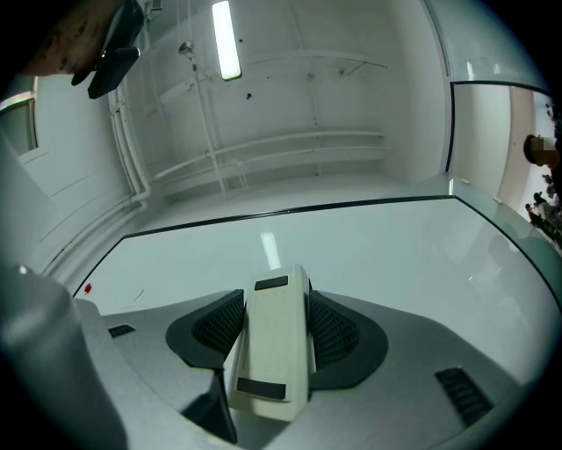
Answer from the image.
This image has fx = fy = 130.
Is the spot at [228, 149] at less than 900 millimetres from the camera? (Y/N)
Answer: N
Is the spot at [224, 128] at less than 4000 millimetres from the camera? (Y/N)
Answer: Y
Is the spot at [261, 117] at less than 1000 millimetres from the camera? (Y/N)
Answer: N
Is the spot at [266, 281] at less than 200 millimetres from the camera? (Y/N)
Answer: Y
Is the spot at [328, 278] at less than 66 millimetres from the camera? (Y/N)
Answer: N
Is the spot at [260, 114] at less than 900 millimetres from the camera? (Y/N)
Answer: N
